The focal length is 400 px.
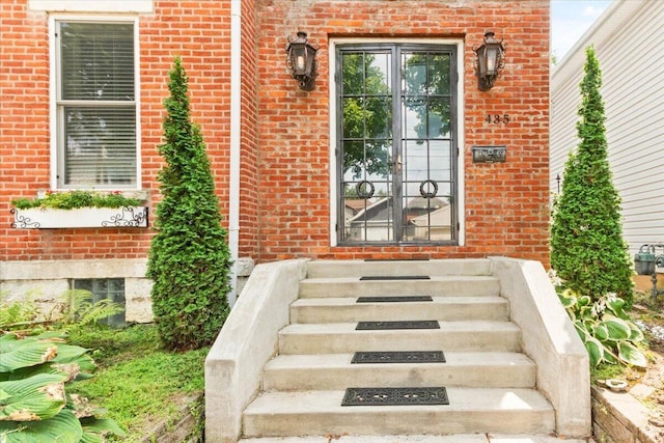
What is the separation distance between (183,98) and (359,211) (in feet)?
7.57

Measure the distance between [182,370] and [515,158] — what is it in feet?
12.8

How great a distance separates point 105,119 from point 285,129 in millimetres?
1857

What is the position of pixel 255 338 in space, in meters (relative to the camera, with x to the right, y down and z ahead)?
(-0.52, 0.80, 2.76)

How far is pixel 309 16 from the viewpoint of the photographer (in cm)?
452

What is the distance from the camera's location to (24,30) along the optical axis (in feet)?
13.0

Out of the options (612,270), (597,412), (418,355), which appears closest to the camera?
(597,412)

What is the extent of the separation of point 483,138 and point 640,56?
4052 mm

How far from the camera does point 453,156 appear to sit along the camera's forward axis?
4.66 metres

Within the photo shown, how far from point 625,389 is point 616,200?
2068 millimetres

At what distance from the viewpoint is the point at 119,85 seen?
163 inches

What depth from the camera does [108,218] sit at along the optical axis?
12.8 ft

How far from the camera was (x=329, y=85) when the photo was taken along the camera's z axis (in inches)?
180

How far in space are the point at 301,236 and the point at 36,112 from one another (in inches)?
114

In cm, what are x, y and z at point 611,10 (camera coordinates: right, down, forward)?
(454, -342, 655)

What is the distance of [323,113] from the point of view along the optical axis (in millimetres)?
4543

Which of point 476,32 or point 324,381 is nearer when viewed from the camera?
point 324,381

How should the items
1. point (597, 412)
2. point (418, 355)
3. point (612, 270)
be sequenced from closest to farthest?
point (597, 412) → point (418, 355) → point (612, 270)

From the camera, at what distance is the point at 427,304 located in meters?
3.44

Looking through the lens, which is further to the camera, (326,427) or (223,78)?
(223,78)

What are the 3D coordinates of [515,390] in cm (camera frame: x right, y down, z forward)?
(124, 114, 273)

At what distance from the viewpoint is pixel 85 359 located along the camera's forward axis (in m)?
2.48

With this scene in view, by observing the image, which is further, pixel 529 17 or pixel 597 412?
pixel 529 17
